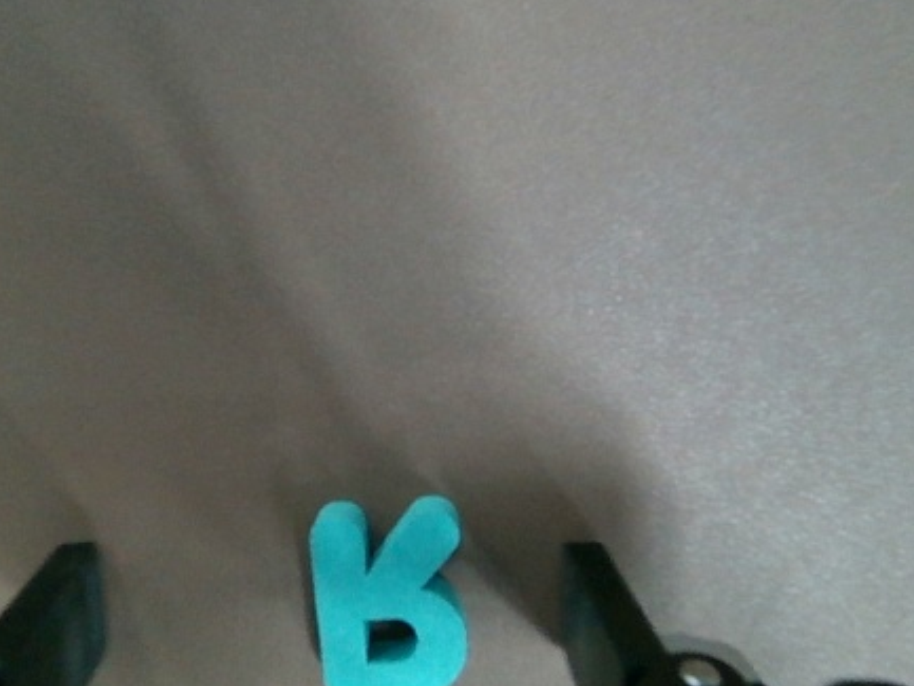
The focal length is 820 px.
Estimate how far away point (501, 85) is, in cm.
14.0
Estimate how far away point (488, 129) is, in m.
0.140
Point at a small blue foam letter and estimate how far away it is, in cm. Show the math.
Location: (389, 615)
Opposite edges: (318, 605), (454, 597)
Span in pixels = sqrt((454 - 318)^2 + (605 - 597)^2) = 136 px
Actual span: about 2.4 cm
Distance from the camera = focal length * actual span / span in pixels = 820 * 2.4 / 136 = 14.5 cm
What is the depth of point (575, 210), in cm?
14.1
